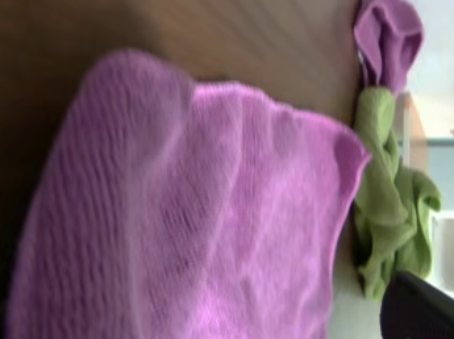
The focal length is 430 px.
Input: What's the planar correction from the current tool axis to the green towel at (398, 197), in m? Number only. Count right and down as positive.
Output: (0.182, 0.163)
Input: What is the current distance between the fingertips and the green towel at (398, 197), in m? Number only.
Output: 0.372
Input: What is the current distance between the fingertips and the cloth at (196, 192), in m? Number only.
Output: 0.047
